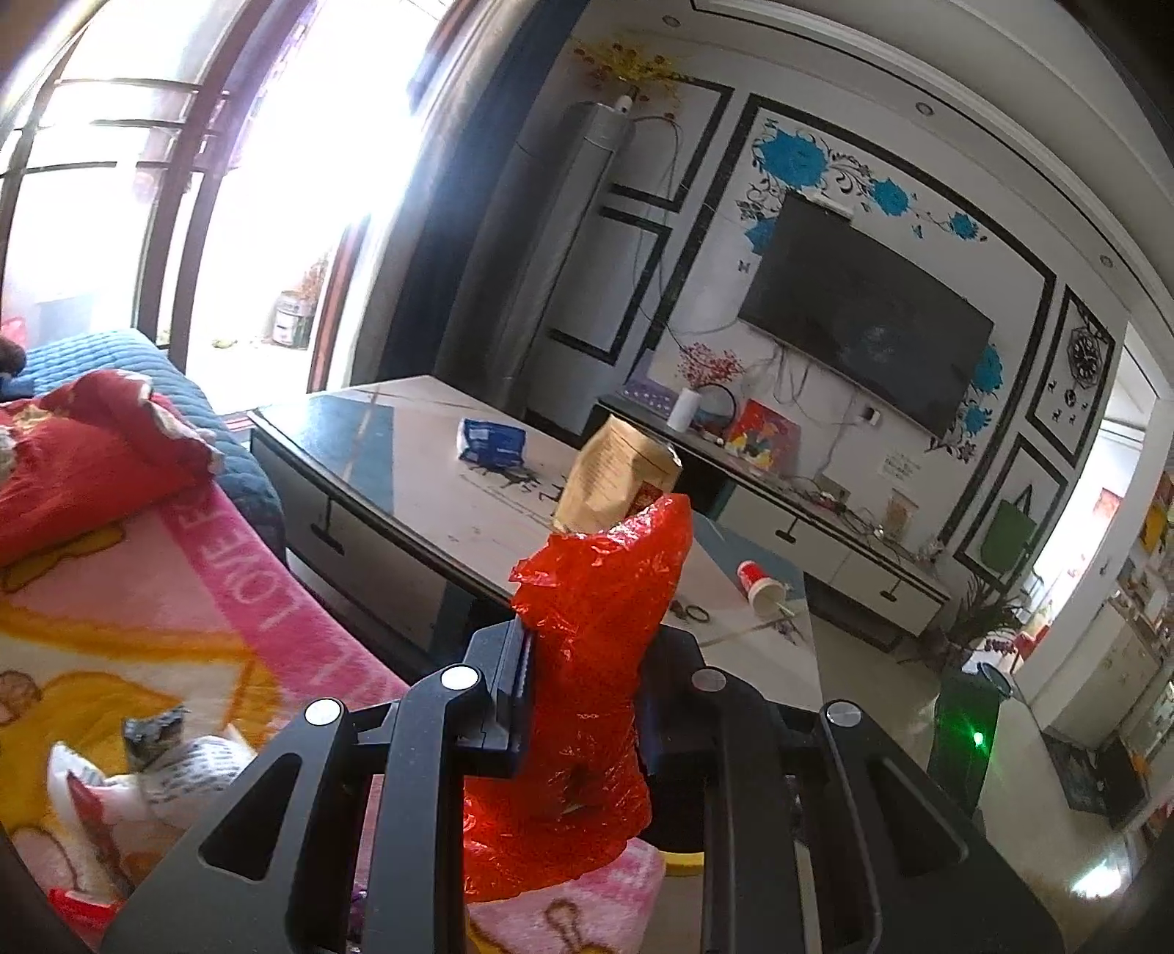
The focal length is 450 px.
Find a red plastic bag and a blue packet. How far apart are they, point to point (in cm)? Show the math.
Red plastic bag: at (593, 594), depth ≈ 9.6 cm
Blue packet: at (491, 445), depth ≈ 100.9 cm
Gap in the image plane ≈ 23.8 cm
Depth gap = 100.9 − 9.6 = 91.3 cm
Total distance = √(gap in the image plane² + depth gap²) = √(23.8² + 91.3²) = 94.4 cm
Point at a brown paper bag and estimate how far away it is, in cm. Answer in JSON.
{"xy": [625, 468], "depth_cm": 74.5}
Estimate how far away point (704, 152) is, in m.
1.854
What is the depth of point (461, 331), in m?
2.066
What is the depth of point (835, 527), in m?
1.785
